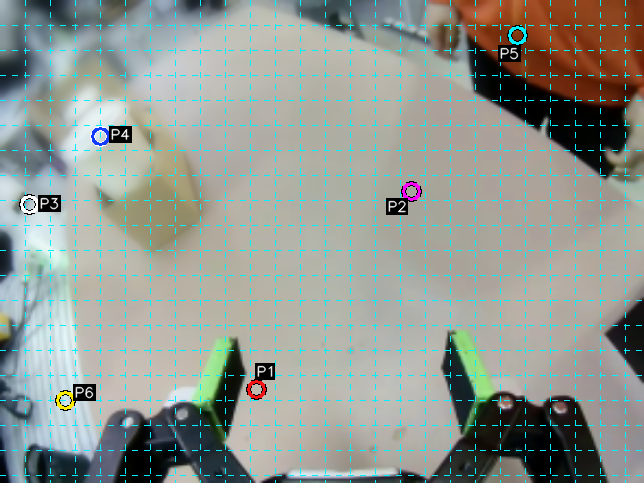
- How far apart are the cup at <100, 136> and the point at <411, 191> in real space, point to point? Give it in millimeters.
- about 314 millimetres
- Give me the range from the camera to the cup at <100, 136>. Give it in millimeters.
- about 298 millimetres
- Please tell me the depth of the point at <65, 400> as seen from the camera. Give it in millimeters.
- about 532 millimetres
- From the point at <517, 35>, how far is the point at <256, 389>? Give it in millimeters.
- about 521 millimetres
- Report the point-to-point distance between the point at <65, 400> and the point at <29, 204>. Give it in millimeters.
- about 444 millimetres
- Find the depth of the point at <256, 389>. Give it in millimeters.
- about 303 millimetres
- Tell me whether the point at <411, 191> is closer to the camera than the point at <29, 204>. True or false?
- true
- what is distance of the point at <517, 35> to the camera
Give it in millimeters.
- about 378 millimetres
